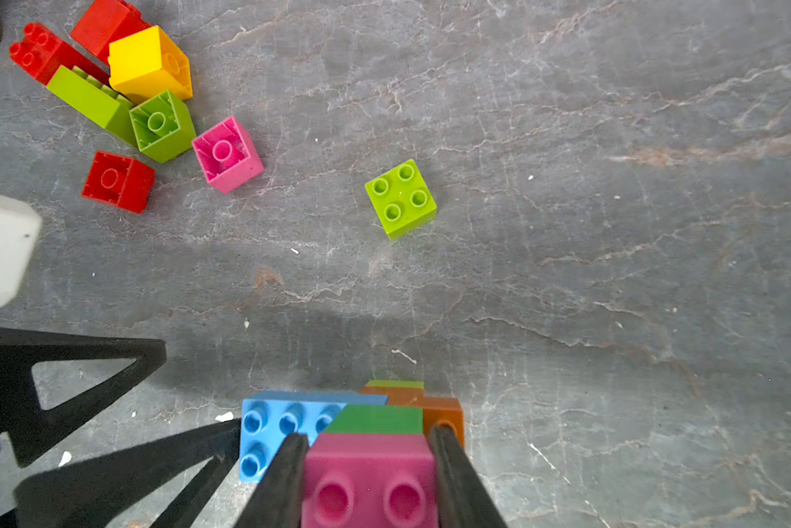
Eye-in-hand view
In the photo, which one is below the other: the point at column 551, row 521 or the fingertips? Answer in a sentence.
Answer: In the photo, the point at column 551, row 521 is below the fingertips.
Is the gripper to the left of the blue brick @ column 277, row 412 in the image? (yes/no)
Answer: no
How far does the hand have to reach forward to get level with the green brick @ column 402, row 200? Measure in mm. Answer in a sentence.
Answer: The forward offset of the green brick @ column 402, row 200 from the gripper's fingertips along the gripper's axis is 124 millimeters.
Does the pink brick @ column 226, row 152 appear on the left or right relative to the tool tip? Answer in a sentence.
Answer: To bring the tool in line with the pink brick @ column 226, row 152, nudge it left.
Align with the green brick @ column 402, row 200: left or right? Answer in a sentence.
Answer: Relative to the gripper, the green brick @ column 402, row 200 is on the right.
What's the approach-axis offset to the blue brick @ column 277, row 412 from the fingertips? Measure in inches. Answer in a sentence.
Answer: The remaining forward travel before the fingers are even with the blue brick @ column 277, row 412 is 1.6 inches.
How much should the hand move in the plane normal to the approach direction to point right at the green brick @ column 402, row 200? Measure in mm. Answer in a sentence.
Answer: It's 18 millimeters to the right and 26 millimeters up in the gripper's frame.
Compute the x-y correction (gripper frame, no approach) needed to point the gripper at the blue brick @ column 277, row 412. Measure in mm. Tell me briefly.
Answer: Go 40 millimeters to the left and 35 millimeters down.
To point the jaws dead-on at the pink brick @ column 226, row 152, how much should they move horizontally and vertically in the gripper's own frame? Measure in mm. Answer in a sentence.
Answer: It's 95 millimeters to the left and 43 millimeters up in the gripper's frame.
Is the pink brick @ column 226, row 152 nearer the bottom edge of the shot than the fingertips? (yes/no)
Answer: No.
